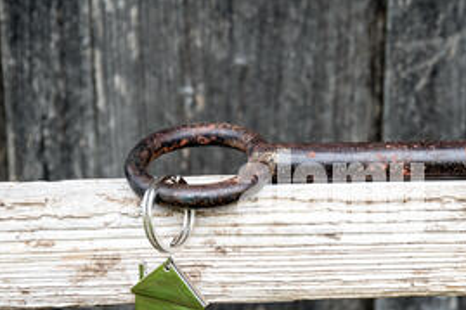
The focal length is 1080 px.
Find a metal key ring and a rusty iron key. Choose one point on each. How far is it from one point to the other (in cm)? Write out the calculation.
Metal key ring: at (149, 217), depth: about 40.9 cm
Rusty iron key: at (390, 155), depth: about 43.2 cm
Gap in the image plane: about 9.6 cm
Depth gap = 43.2 - 40.9 = 2.3 cm
Distance = sqrt(gap in the image plane^2 + depth gap^2) = sqrt(9.6^2 + 2.3^2) = 9.9 cm
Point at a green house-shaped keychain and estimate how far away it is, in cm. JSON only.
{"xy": [168, 305], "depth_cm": 42.4}
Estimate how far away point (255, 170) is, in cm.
42.3
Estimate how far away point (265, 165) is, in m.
0.43
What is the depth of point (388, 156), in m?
0.43
